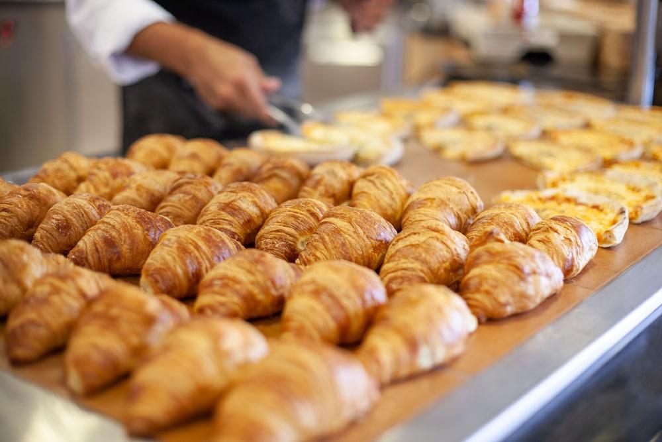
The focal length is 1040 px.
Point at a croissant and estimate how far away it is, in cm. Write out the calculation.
Pixel: (189, 372)
Opposite edges: (124, 421), (251, 325)
Size in pixels = sqrt((251 - 124)^2 + (421 - 325)^2) = 159 px
Actual size ≈ 11.5 cm
Depth = focal length * actual size / size in pixels = 1040 * 11.5 / 159 = 75.2 cm
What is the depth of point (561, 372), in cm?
83.6
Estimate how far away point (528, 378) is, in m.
0.820
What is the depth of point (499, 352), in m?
0.868
